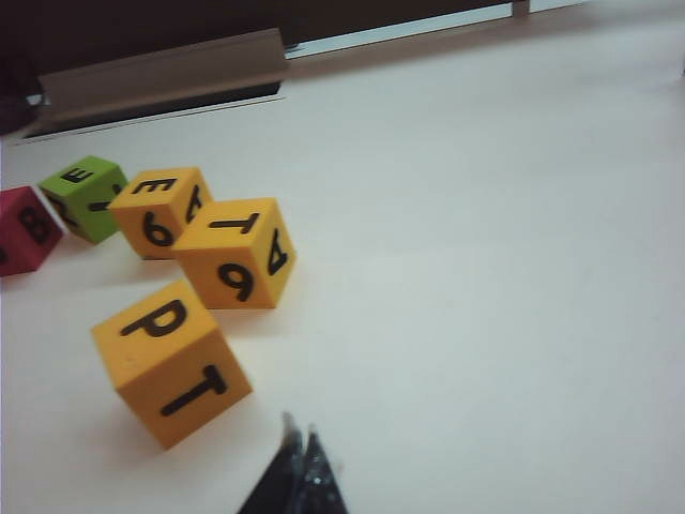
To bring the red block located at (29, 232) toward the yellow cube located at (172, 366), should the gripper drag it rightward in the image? yes
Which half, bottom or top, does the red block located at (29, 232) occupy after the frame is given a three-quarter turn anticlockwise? top
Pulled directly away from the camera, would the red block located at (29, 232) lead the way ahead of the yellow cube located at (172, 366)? yes
